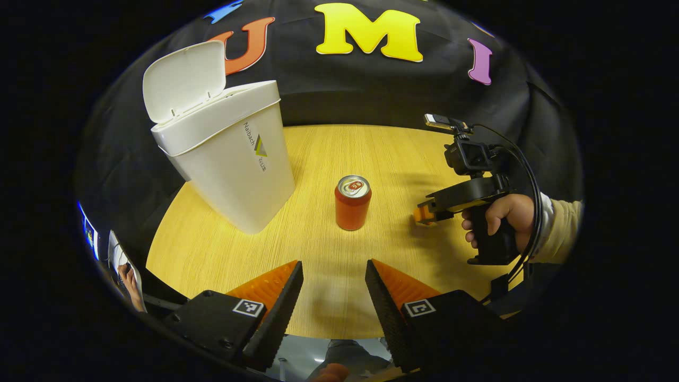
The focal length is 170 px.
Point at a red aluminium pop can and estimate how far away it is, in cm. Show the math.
Position in the image: (352, 190)
Edges: (335, 202), (369, 202)
Span in pixels = 369 − 335 = 34 px
Actual span ≈ 5.5 cm
Distance from the camera = focal length × actual span / span in pixels = 170 × 5.5 / 34 = 27.5 cm
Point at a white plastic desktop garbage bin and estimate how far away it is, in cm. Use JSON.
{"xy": [218, 130], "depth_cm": 15.4}
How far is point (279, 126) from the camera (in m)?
0.259
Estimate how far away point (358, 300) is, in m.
0.240
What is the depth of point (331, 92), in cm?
45.9
